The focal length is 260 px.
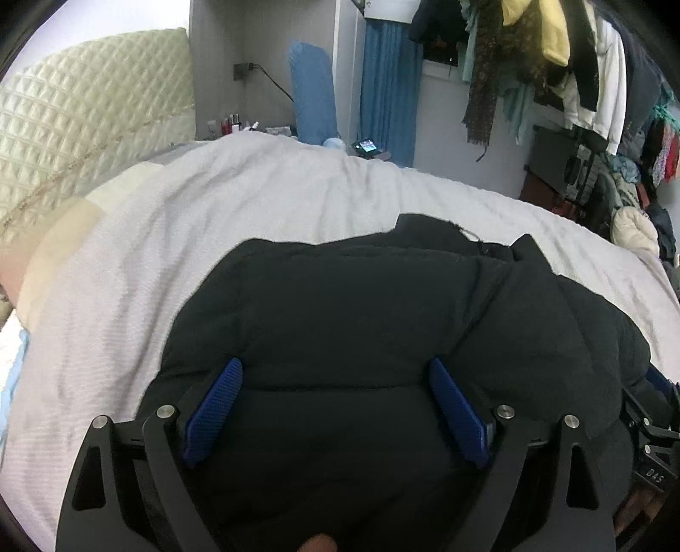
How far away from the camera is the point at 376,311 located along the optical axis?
0.399ft

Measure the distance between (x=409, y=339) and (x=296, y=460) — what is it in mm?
72

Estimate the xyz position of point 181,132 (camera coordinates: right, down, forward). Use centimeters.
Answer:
(-52.7, -53.7, 68.4)

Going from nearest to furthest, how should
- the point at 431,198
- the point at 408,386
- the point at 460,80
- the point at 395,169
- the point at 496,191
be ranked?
the point at 408,386 → the point at 431,198 → the point at 395,169 → the point at 460,80 → the point at 496,191

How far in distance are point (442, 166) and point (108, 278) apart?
217.0cm

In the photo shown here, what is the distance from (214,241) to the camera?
12.97 inches

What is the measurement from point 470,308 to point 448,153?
2076 mm

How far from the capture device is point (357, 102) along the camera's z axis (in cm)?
142.2

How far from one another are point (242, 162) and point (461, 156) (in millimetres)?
1869

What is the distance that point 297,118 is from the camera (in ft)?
2.322

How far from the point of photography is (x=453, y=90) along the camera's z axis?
133.3 centimetres

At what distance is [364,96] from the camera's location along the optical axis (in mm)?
1488

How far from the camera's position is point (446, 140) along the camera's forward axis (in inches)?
64.78

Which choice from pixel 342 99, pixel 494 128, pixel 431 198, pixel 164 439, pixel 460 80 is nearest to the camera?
pixel 164 439

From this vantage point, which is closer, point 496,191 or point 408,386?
point 408,386

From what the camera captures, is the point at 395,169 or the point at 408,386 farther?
the point at 395,169

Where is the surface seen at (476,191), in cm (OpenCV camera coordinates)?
(34.5, -23.1, 53.9)

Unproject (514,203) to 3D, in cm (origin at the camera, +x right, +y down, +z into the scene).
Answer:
(45.6, -21.1, 52.3)

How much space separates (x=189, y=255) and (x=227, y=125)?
0.972 metres

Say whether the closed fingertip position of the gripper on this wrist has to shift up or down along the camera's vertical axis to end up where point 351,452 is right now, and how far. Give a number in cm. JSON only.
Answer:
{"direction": "down", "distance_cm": 2.5}

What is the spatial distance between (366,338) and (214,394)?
6.9 centimetres

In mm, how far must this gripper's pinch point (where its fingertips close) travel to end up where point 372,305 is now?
33

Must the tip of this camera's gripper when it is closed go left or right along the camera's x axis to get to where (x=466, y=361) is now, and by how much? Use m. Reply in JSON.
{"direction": "right", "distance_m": 0.065}

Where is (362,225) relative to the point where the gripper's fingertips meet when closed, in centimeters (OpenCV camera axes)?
(4.4, -12.6, 25.2)

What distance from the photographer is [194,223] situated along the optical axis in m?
0.336

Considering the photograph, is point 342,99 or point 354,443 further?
point 342,99

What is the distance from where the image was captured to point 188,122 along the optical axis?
691 mm
